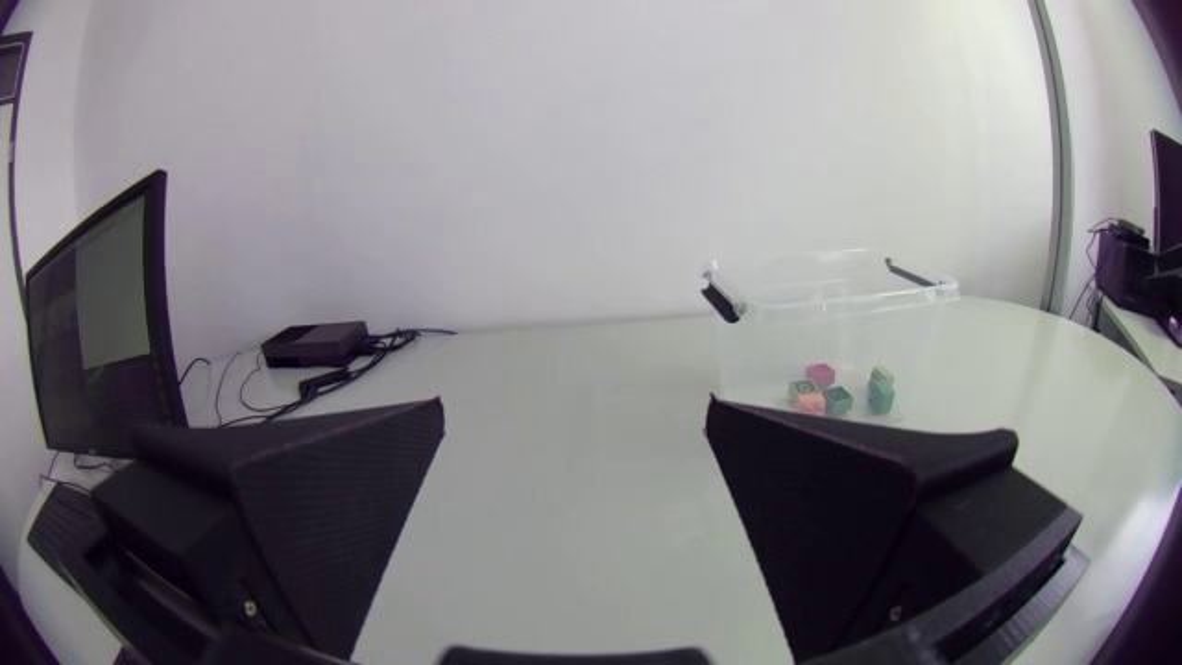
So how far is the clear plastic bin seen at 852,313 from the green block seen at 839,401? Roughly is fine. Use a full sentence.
The real-world distance between the clear plastic bin seen at 852,313 and the green block seen at 839,401 is approximately 13 cm.
